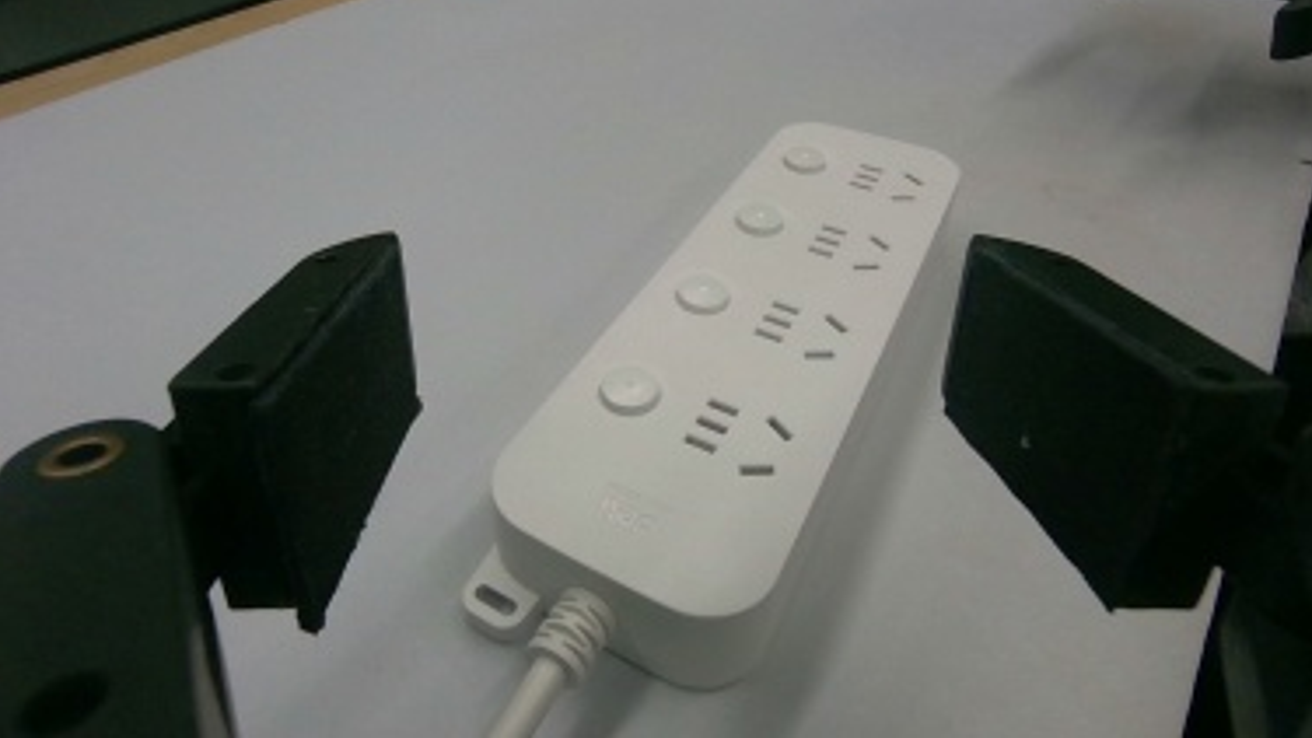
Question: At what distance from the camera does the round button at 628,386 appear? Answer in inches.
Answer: 7 inches

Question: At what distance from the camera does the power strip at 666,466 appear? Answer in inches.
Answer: 7 inches

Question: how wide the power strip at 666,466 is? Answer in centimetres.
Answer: 7 centimetres

